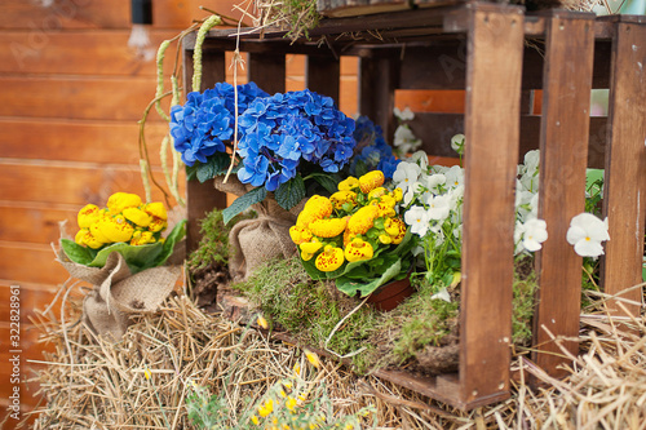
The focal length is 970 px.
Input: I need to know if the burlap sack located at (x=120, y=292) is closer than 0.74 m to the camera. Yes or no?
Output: no
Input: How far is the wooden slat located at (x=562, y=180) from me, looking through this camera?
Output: 1.23 m
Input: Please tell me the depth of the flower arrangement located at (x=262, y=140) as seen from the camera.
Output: 1.42 m
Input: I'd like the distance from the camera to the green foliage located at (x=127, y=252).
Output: 1.59 m
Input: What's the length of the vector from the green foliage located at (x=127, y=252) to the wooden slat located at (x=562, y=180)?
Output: 0.73 m
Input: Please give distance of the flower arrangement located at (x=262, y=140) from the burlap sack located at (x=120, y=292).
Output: 0.38 m
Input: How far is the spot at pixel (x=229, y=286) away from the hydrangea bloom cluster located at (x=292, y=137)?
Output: 0.30 m
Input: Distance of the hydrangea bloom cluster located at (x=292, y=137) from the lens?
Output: 1.41 m
